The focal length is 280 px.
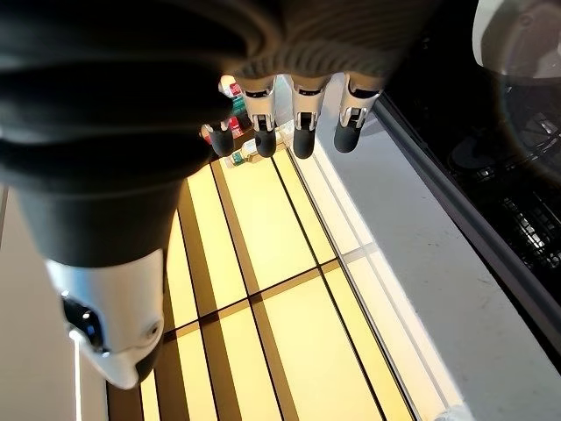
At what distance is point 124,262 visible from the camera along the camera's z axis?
0.236 feet

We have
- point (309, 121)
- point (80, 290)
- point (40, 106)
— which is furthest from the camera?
point (309, 121)

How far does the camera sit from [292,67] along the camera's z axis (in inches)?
3.15

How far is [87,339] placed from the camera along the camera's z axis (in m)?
0.079

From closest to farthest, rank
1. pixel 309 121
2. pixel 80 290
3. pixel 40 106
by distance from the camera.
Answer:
pixel 40 106 < pixel 80 290 < pixel 309 121

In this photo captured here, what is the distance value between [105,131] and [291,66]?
53 mm

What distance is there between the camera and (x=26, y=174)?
0.175ft

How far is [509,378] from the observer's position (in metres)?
0.163

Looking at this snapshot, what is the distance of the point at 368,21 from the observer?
65 millimetres

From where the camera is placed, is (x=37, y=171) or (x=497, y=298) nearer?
(x=37, y=171)

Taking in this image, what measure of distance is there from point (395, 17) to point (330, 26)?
0.016 meters

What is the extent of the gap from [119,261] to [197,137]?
3.7 centimetres

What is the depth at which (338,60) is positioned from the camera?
7.7 centimetres

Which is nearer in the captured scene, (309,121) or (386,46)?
(386,46)

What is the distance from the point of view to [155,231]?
0.072 m

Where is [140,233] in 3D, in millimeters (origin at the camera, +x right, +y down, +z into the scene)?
(-32, 2, 70)

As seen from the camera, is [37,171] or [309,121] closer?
[37,171]

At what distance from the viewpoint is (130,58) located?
0.049 metres

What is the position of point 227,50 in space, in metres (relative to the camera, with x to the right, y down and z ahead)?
(-0.008, -0.036, 0.057)

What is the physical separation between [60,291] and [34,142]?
0.139 feet

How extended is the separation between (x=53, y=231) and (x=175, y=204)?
2.7 centimetres

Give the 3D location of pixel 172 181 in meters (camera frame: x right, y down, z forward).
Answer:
(-0.023, -0.010, 0.066)
